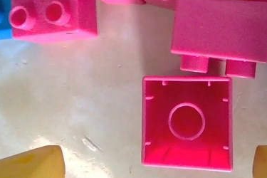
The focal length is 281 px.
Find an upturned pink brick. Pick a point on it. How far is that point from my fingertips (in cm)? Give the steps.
Where the fingertips would meet: pixel (159, 160), depth: about 9.3 cm
Upturned pink brick: pixel (186, 123), depth: about 10.0 cm
Forward = object depth - fingertip depth = 10.0 - 9.3 = 0.7 cm
Right of the fingertips: about 1.0 cm
Down from the fingertips: about -1.1 cm
Straight-line distance = sqrt(forward^2 + right^2 + down^2) = sqrt(0.7^2 + 1.0^2 + (-1.1)^2) = 1.6 cm
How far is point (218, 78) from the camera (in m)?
0.094
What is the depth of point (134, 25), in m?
0.128
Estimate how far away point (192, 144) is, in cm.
9.8
